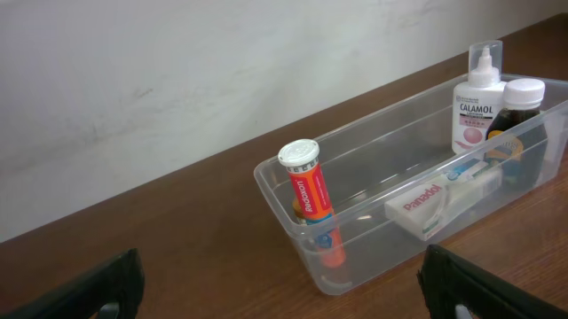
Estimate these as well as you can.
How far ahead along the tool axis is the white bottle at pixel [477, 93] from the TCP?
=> About 256 mm
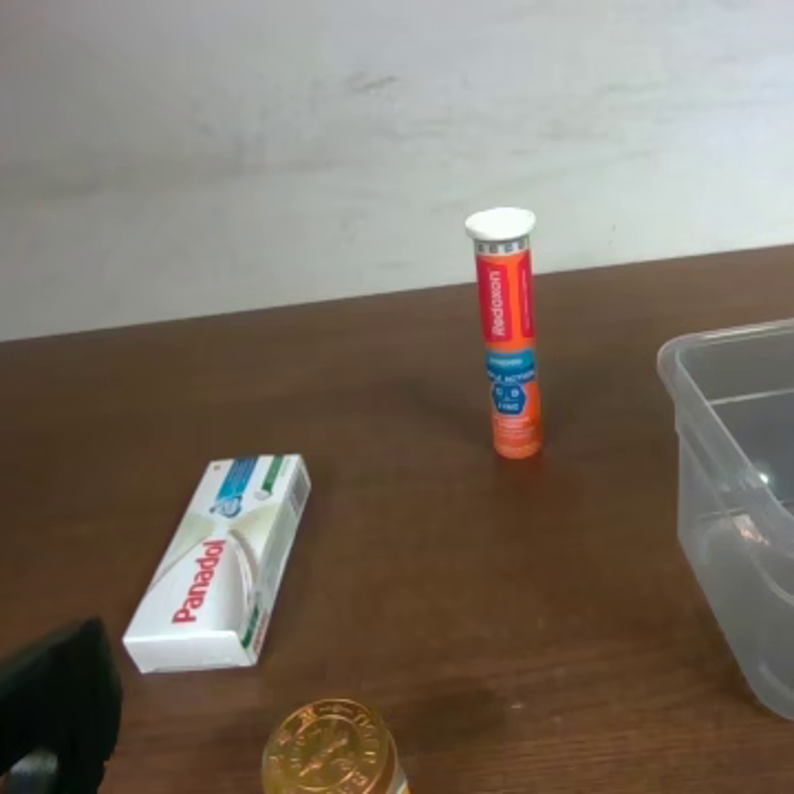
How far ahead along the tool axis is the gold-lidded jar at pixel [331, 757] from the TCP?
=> About 71 mm
